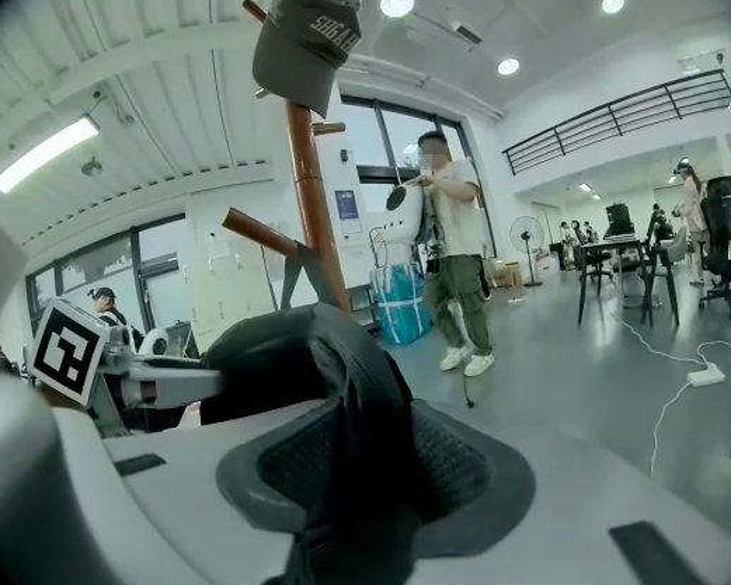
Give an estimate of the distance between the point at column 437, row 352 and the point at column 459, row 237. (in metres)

1.148 metres

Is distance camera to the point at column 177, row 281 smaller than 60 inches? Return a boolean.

false

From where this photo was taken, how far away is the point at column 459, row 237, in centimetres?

124.4 centimetres

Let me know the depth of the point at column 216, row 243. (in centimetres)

198.7 centimetres

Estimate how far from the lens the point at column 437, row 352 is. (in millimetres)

1920 millimetres

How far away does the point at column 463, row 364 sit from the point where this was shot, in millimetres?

1577 millimetres

